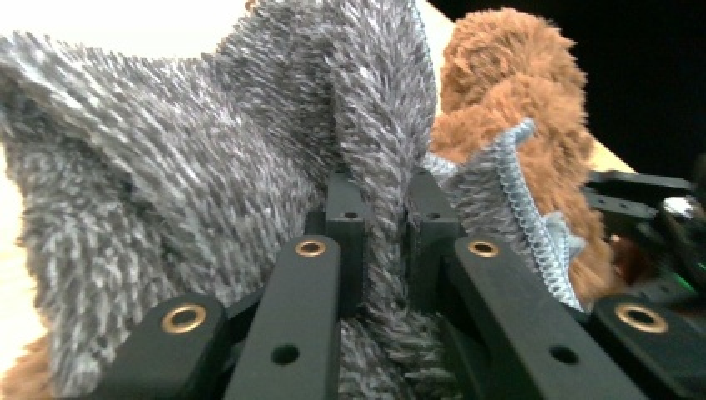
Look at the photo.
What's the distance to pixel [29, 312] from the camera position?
6.9 inches.
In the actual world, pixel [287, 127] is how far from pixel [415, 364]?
3.2 inches.
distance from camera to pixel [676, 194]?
7.4 inches.
